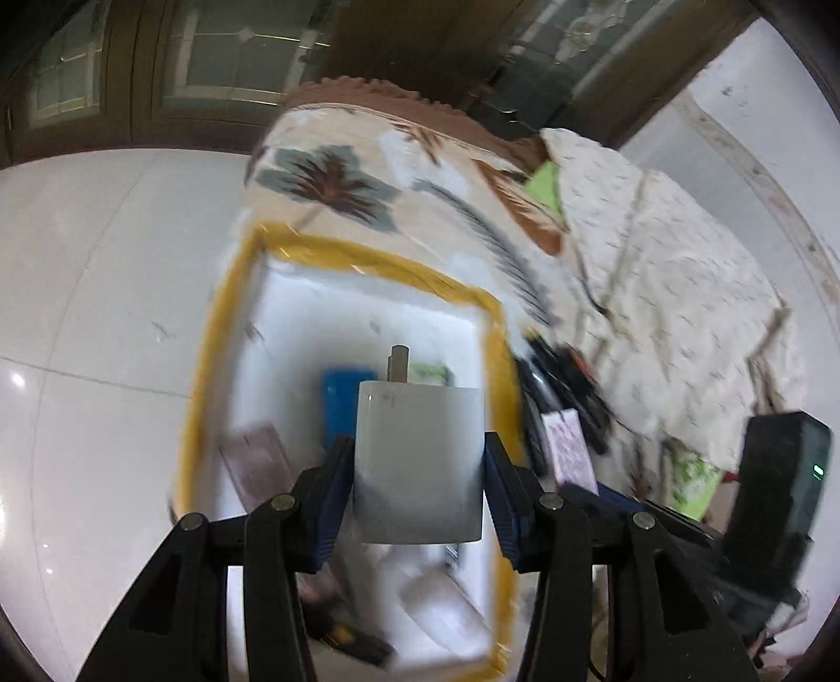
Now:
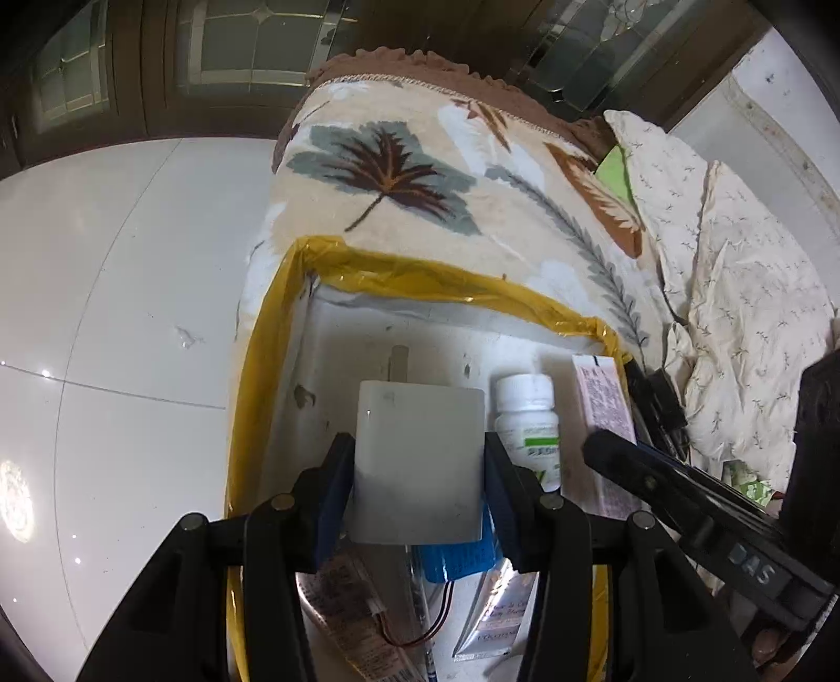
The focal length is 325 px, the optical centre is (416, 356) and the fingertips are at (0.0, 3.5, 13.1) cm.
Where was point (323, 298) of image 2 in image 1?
[271, 269]
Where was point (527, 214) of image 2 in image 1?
[444, 218]
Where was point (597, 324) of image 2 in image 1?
[479, 293]
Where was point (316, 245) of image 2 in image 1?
[270, 228]
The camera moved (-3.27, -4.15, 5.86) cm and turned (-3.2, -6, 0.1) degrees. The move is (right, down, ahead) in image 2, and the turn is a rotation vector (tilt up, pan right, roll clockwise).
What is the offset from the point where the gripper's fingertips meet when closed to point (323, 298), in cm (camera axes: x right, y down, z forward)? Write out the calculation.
Same point in image 1: (271, 269)
Lens distortion: too large to triangulate
Depth ~ 14.6 cm
Right of the camera ~ -4.4 cm
Down from the camera ~ -2.7 cm
From the fingertips = (right, down, depth) - fingertips = (-4.4, -2.7, 14.6) - (0.0, 3.5, 13.1) = (-4.4, -6.2, 1.5) cm
Is that point where the fingertips would close? no
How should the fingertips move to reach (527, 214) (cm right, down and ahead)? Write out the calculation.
Same point in image 1: (444, 218)
Lens distortion: too large to triangulate
Depth ~ 24.6 cm
Right of the camera ~ 9.4 cm
Down from the camera ~ -12.0 cm
From the fingertips = (right, down, depth) - fingertips = (9.4, -12.0, 24.6) - (0.0, 3.5, 13.1) = (9.4, -15.5, 11.5) cm
Is that point where the fingertips would close? no
